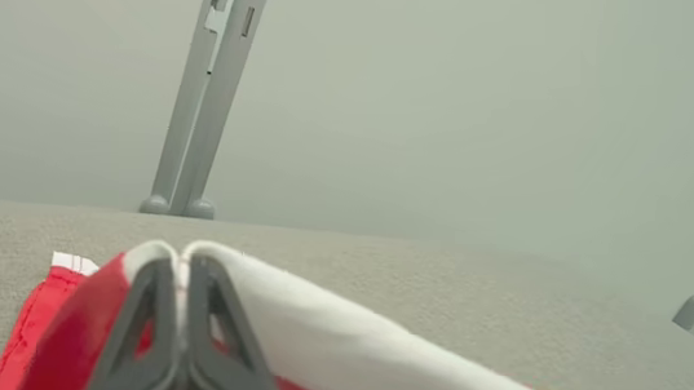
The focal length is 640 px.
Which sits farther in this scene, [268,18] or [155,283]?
[268,18]

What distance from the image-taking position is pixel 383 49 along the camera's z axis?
2.927 ft

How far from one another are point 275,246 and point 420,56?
499 mm

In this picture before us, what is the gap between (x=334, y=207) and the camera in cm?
97.2

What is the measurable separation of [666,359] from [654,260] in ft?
2.894

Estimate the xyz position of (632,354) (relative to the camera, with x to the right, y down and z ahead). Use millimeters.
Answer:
(223, 130, 582)

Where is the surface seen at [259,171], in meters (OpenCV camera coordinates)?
(-0.120, -0.034, 0.879)

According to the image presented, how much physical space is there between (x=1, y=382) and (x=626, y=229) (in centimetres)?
126.3

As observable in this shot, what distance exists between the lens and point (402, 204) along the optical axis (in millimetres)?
1036

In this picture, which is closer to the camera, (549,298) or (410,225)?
(549,298)

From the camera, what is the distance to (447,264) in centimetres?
61.5

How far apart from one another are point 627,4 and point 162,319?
43.66 inches

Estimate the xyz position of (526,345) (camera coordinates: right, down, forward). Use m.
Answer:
(0.127, 0.111, 0.510)

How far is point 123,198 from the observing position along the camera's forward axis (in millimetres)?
781

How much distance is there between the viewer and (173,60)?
2.436 ft

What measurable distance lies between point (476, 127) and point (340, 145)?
0.223m

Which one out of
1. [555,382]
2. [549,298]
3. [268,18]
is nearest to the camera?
[555,382]

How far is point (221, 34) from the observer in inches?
30.05

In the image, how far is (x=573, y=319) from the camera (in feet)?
1.965

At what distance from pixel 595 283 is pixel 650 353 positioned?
0.144 meters

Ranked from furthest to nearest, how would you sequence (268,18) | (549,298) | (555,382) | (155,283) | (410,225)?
(410,225), (268,18), (549,298), (555,382), (155,283)

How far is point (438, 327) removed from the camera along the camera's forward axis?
1.565 ft

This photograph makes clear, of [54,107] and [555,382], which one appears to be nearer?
[555,382]
